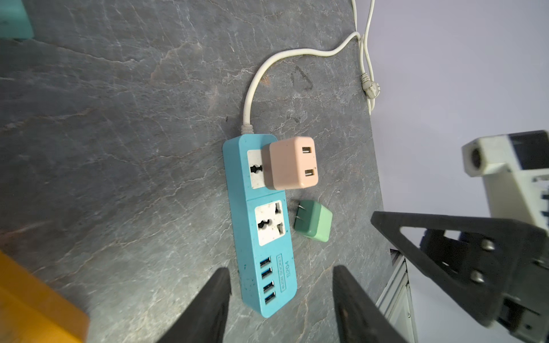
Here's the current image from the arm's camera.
**What's the forward offset of the strip at (246, 225) from the fingertips along the tool axis? Measure in centimetres.**
7.2 centimeters

**Looking at the image, how far left or right of the fingertips is the strip at (246, 225)? Measure in centimetres.**
left by 2.6 centimeters

